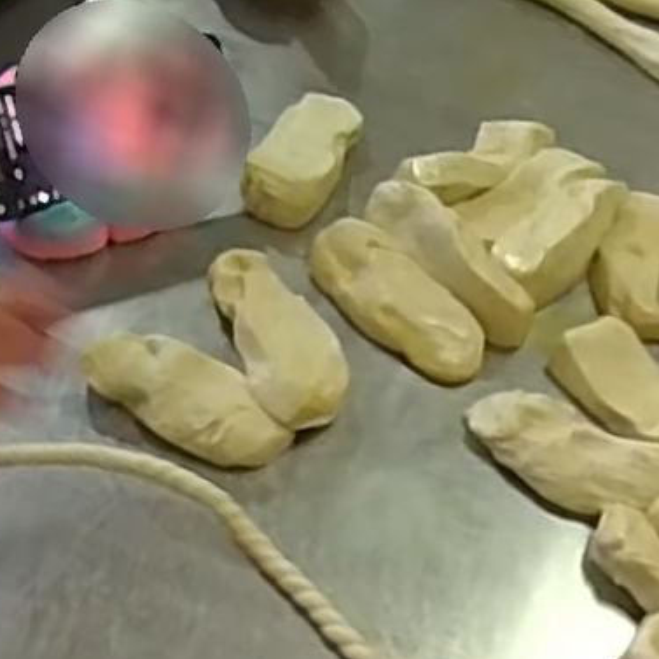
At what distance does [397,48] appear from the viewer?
831 millimetres

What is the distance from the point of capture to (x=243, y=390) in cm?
59.9

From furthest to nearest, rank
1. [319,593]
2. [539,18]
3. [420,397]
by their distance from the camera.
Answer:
[539,18] → [420,397] → [319,593]

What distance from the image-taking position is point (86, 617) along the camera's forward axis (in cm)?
53.7

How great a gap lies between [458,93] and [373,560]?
0.367 metres

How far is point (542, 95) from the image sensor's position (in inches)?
32.09

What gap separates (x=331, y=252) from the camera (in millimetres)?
678

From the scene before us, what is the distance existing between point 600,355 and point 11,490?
0.323 metres

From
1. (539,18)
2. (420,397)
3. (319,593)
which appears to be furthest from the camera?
(539,18)

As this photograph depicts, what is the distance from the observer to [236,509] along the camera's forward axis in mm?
566

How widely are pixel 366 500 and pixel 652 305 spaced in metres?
0.208

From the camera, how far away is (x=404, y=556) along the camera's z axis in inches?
22.47

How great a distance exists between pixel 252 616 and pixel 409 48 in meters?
0.459

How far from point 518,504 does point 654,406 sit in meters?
0.095

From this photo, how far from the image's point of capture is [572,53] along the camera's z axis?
85.4 cm

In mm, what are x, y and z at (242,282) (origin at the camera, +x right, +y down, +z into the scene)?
(-51, -27, 659)

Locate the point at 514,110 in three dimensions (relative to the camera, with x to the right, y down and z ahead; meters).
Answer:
(0.129, -0.153, 0.808)

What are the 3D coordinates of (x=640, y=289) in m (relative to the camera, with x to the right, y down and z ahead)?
(0.177, -0.024, 0.674)

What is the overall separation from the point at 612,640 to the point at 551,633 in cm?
2.8

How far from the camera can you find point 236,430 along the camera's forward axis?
0.589 metres

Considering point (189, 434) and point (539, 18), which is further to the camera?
point (539, 18)

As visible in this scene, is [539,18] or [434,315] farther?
[539,18]
